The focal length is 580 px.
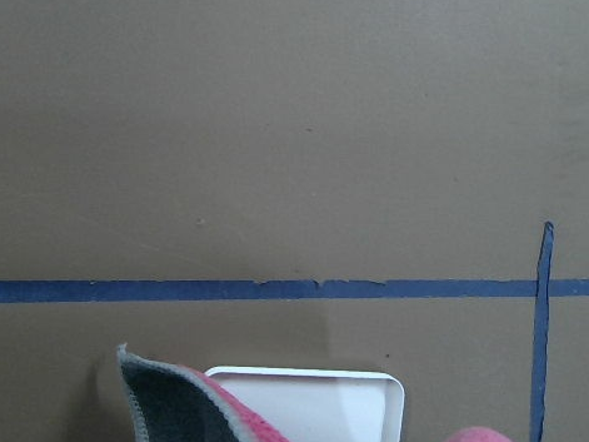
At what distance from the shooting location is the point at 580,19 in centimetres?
32.4

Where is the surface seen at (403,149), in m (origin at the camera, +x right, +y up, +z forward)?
(0.058, 0.038, 0.304)

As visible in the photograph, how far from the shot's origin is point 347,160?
11.73 inches

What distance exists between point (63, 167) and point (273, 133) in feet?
0.321

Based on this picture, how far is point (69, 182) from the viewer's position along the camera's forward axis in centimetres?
27.1

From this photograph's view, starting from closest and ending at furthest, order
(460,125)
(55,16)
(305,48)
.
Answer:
(55,16) < (305,48) < (460,125)

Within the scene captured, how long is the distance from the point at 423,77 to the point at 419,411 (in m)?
0.180

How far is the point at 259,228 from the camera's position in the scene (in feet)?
0.952

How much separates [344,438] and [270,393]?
0.047 m

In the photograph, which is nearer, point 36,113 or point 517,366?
point 36,113

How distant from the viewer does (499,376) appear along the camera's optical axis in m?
0.324

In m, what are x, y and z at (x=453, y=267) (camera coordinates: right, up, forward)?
(0.087, -0.025, 0.314)

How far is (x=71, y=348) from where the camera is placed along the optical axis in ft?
0.901

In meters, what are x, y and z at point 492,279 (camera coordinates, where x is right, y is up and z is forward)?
(0.110, -0.033, 0.320)

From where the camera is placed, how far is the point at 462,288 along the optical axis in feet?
1.036

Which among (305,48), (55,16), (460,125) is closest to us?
(55,16)

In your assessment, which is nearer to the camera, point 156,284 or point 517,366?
point 156,284

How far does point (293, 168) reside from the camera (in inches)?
11.50

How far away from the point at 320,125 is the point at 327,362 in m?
0.121

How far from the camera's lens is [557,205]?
1.071ft

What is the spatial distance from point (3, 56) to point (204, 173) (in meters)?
0.100

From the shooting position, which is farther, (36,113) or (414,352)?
(414,352)
